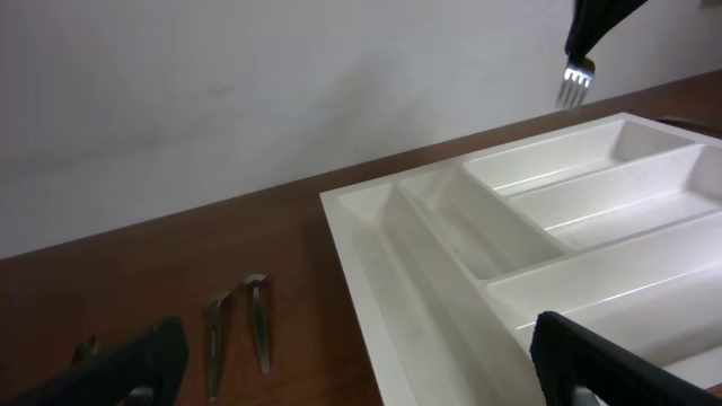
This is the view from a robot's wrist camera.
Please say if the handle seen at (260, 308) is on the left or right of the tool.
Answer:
Left.
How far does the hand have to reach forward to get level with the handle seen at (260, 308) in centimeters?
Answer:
Around 21.0 cm.
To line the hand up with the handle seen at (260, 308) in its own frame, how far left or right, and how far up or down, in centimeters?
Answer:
10.2 cm left / 18.1 cm down.
